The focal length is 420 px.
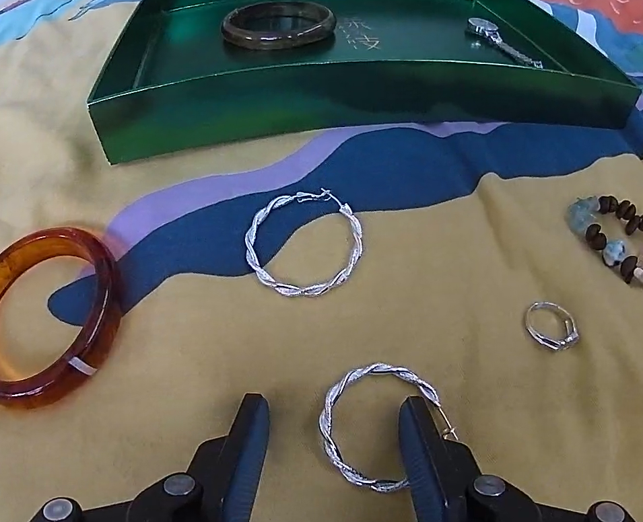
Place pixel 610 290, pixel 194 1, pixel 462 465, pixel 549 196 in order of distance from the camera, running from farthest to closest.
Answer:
pixel 194 1, pixel 549 196, pixel 610 290, pixel 462 465

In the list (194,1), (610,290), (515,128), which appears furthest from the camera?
(194,1)

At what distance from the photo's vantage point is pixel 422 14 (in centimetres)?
28.4

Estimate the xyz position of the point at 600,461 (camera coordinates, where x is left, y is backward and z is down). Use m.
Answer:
(-0.086, -0.095, 0.060)

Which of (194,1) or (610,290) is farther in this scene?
(194,1)

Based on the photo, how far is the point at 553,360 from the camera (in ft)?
0.380

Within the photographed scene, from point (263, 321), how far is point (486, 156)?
0.123m

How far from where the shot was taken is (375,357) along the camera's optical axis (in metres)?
0.119

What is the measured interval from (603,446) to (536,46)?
298 mm

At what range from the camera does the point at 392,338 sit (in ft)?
0.401

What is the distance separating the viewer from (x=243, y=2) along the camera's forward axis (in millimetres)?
294

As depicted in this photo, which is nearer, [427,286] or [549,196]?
[427,286]

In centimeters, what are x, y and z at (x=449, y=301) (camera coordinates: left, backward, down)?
(-4.1, -12.9, 1.3)

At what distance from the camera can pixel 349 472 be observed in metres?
0.100

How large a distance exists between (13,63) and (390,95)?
34.8 cm

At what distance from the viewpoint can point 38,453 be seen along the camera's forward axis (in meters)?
0.100

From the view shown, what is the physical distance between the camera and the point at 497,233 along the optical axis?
0.145 metres

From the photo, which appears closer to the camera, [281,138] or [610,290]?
[610,290]

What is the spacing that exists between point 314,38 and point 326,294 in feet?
0.585

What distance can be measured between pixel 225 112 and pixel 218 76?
0.018m

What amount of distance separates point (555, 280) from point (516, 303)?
22mm

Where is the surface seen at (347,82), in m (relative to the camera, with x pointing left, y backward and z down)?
(-0.011, -0.164, -0.076)

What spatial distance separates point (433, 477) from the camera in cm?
7.5
